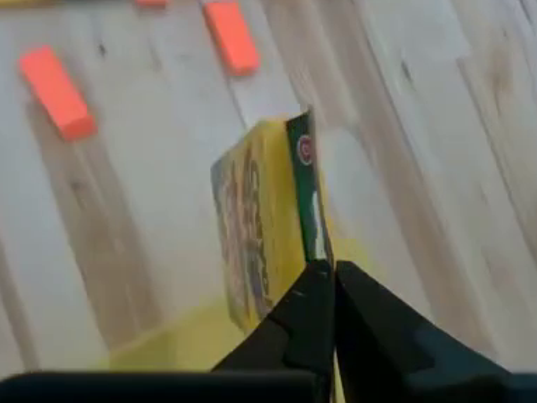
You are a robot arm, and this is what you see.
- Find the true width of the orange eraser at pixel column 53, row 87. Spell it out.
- Two centimetres
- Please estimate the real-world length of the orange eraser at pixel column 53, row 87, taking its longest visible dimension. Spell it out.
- Six centimetres
